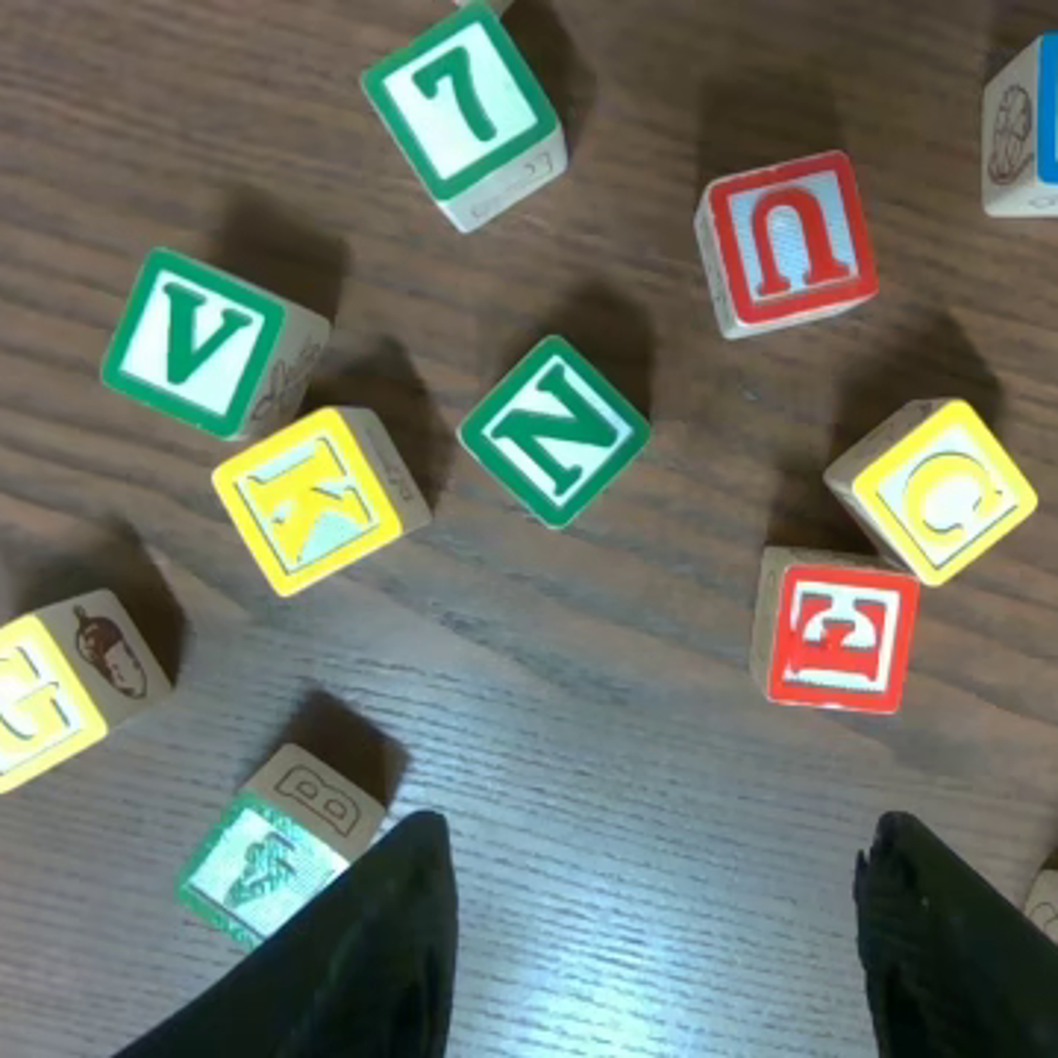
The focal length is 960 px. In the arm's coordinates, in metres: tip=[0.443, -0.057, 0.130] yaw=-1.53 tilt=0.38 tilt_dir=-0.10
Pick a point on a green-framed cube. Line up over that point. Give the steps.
Green-framed cube: at (556, 430)
Spot straight below the gripper: (616, 625)
Error right in the picture ≈ -0.012 m
Error up in the picture ≈ 0.046 m
Picture right, in the arm's axes = (cos(yaw), sin(yaw)) = (cos(-1.53), sin(-1.53)) = (0.041, -0.999)
Picture up, in the arm's axes = (-sin(yaw), cos(yaw)) = (0.999, 0.041)
Move = error right × picture right + error up × picture up = -0.012 × (0.041, -0.999) + 0.046 × (0.999, 0.041) = (0.045, 0.014) m
New position = tip + move = (0.443, -0.057) + (0.045, 0.014) = (0.488, -0.043) m
Length of the move = √(0.045² + 0.014²) = 0.047 m
Lined up before moving (within 0.02 m)? 0.047 ≥ 0.02, so no
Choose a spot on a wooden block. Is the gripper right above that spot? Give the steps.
Wooden block: at (51, 680)
Spot straight below the gripper: (616, 625)
Error right in the picture ≈ -0.117 m
Error up in the picture ≈ -0.006 m
Picture right, in the arm's axes = (cos(yaw), sin(yaw)) = (cos(-1.53), sin(-1.53)) = (0.041, -0.999)
Picture up, in the arm's axes = (-sin(yaw), cos(yaw)) = (0.999, 0.041)
Move = error right × picture right + error up × picture up = -0.117 × (0.041, -0.999) + (-0.006) × (0.999, 0.041) = (-0.011, 0.117) m
New position = tip + move = (0.443, -0.057) + (-0.011, 0.117) = (0.432, 0.060) m
Length of the move = √((-0.011)² + 0.117²) = 0.118 m
Lined up (within 0.02 m)? 0.118 ≥ 0.02, so no
